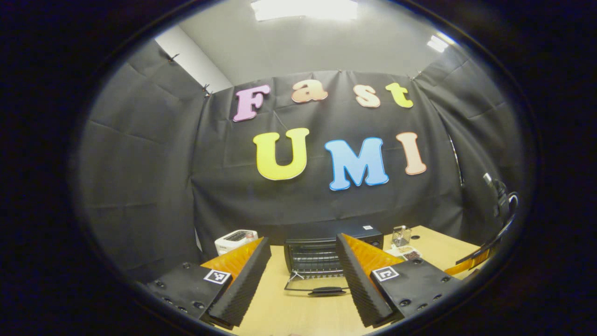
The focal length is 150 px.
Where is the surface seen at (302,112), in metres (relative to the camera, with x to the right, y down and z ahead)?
(0.031, -0.451, 0.931)

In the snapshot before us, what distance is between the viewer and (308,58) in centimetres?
167.7

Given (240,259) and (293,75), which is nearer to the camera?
(240,259)

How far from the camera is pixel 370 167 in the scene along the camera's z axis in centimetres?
80.4

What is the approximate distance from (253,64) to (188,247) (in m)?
2.84

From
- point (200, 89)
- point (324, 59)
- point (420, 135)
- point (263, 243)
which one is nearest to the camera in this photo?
point (263, 243)

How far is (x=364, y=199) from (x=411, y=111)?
2.918 feet

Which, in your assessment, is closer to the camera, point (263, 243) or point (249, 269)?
point (249, 269)

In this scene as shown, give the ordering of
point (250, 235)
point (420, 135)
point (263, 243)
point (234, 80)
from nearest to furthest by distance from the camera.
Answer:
point (263, 243)
point (250, 235)
point (420, 135)
point (234, 80)

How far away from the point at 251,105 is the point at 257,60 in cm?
168.9

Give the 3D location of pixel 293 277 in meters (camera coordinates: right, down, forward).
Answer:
(-0.018, 0.474, 0.448)

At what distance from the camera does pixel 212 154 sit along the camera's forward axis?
934 mm

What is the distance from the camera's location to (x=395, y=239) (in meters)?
0.58

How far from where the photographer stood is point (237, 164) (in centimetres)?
90.0

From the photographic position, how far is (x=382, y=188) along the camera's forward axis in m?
0.77

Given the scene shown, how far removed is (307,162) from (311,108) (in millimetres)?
427

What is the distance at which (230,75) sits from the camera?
2008 millimetres

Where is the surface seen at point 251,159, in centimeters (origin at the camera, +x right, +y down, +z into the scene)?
(-29.1, -8.2, 89.7)

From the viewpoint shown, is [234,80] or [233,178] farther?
[234,80]

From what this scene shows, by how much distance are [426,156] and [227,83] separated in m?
3.06

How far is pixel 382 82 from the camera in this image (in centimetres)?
91.5

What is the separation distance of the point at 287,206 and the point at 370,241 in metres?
0.51

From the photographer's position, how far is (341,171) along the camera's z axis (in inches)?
32.34
